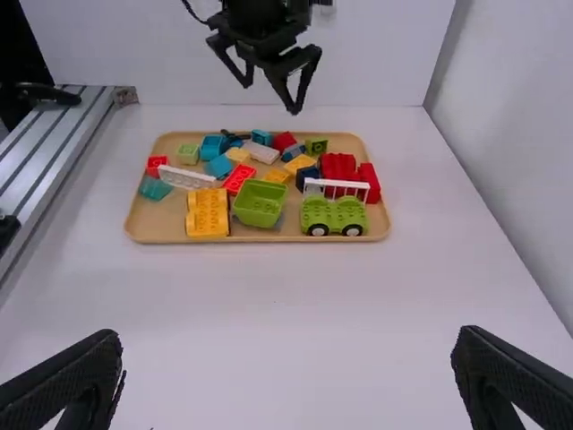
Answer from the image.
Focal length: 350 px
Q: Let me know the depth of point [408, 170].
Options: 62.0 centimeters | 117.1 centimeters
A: 62.0 centimeters
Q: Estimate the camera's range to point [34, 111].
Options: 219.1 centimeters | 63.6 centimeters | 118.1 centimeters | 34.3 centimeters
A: 63.6 centimeters
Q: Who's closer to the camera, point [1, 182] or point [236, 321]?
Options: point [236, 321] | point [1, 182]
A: point [236, 321]
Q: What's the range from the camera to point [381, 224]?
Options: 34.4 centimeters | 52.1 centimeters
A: 52.1 centimeters
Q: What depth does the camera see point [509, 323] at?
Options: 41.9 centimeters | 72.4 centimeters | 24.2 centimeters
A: 41.9 centimeters
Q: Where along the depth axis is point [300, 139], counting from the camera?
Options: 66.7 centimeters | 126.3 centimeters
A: 66.7 centimeters
